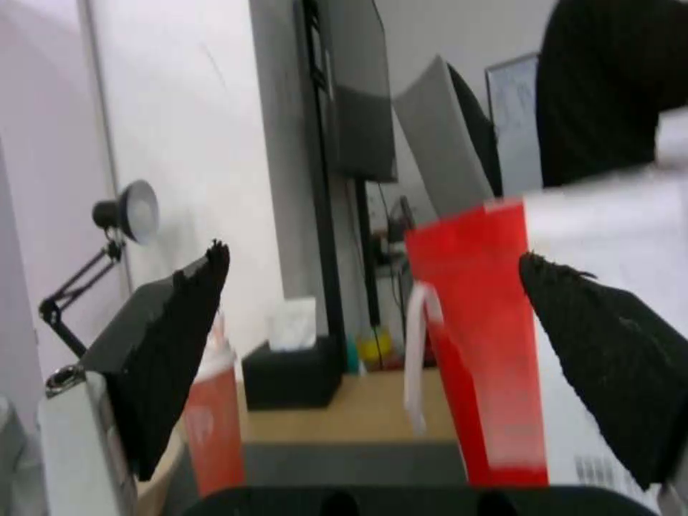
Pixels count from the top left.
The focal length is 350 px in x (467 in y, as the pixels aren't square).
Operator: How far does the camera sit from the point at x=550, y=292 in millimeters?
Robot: 107 millimetres
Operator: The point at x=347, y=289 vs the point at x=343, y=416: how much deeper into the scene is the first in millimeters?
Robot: 571 millimetres
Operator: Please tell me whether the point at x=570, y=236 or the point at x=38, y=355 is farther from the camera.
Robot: The point at x=38, y=355
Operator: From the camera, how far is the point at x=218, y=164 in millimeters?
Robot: 1000 millimetres
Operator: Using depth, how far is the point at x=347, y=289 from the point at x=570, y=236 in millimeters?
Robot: 1082 millimetres
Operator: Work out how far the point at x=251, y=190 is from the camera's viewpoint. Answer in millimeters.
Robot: 975 millimetres
